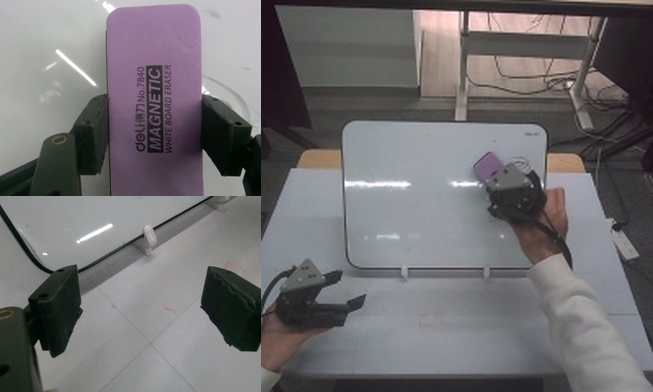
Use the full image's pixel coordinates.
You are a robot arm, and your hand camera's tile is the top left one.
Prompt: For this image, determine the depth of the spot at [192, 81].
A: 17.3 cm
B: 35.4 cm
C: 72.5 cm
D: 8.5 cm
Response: D

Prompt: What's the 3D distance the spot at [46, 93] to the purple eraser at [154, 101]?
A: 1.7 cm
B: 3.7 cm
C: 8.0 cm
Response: C

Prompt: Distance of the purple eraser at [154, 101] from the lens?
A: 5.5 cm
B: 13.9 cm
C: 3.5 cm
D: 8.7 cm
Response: D

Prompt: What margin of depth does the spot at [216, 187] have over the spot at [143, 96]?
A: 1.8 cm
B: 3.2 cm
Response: B

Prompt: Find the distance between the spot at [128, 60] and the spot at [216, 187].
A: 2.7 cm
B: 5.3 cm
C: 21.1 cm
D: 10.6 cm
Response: D

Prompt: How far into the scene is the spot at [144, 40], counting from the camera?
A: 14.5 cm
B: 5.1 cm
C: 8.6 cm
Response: C

